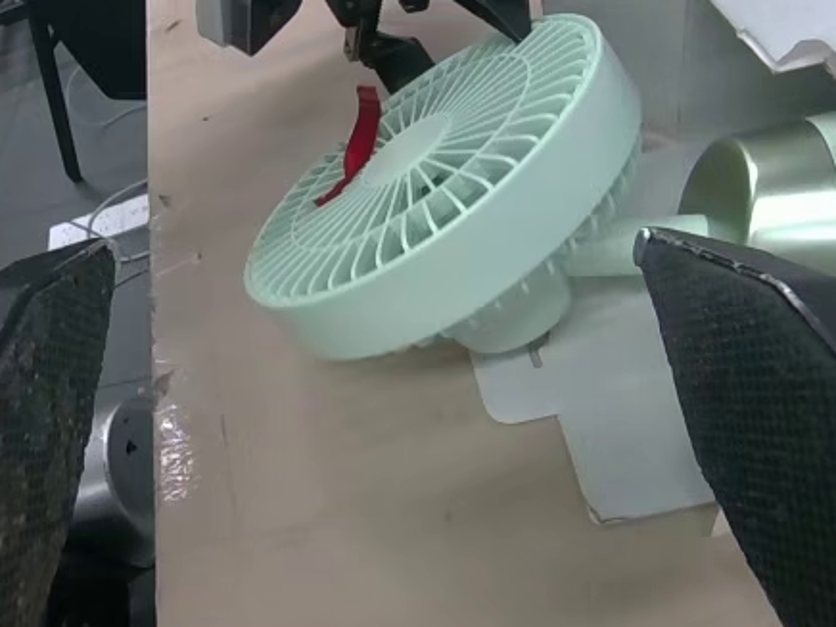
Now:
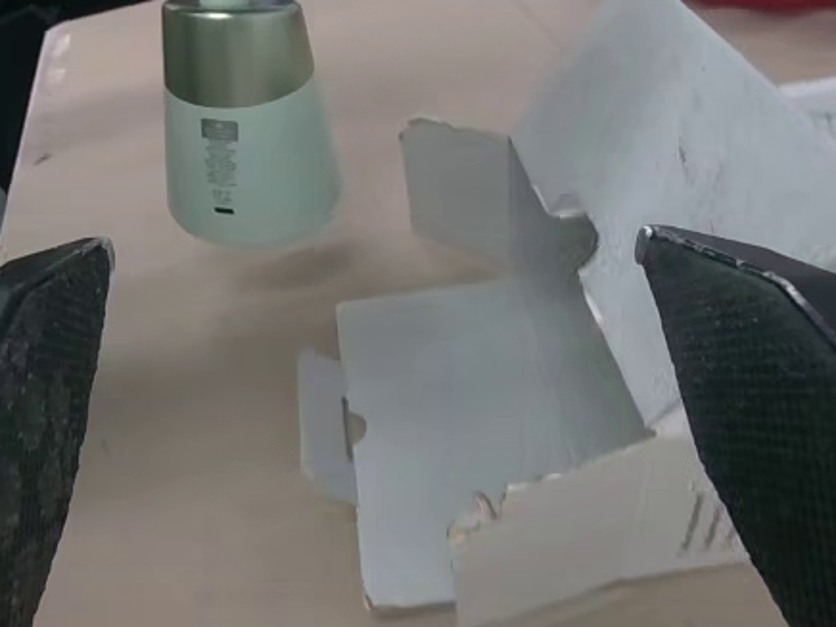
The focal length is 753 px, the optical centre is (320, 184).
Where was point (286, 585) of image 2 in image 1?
[525, 407]
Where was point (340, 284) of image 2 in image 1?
hidden
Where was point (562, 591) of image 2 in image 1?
hidden
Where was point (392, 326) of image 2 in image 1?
hidden
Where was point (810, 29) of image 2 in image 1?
out of view
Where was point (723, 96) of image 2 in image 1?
out of view
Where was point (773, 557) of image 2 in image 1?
on the gripper
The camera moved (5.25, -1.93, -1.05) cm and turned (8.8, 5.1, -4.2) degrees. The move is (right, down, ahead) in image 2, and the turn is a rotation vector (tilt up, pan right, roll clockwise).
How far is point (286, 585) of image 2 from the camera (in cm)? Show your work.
In image 1: (525, 407)
Lens distortion: small
With the camera's turn undone = (525, 407) rotated by (-8.8, -5.1, 4.2) degrees = (443, 547)
Shift in x = 443 - 286 = 157 px
Pixels from centre = 443 - 320 = 123 px
Depth = (focal length * move right - pixels from centre * move ahead) / shift = (753 * 5.25 - 123 * (-1.05)) / 157 = (3953.25 - (-129.15)) / 157 = 4082.4 / 157 = 26.0 cm
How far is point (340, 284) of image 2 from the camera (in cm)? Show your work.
In image 1: hidden, so can't triangulate
Estimated depth: about 36.9 cm
